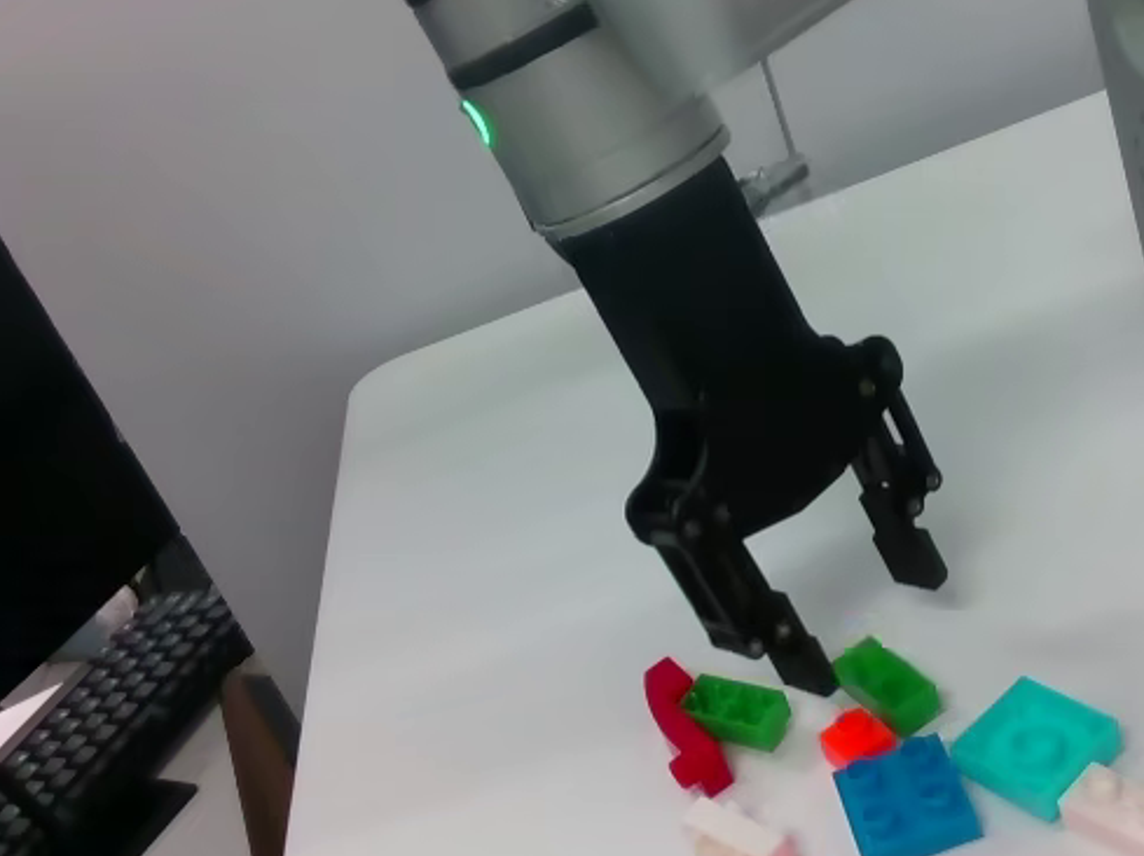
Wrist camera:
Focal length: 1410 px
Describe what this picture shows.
A robot arm with a black two-fingered gripper reaches down over colorful toy bricks on a white surface, with a dark keyboard off to the left.
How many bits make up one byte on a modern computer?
Eight bits.
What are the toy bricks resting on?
The toy bricks are resting on a white table.
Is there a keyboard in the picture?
Yes, there is.
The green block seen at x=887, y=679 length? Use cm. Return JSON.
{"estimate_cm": 3}
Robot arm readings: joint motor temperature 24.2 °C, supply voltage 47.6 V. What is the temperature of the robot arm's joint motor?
The joint motor temperature is 24.2 °C.
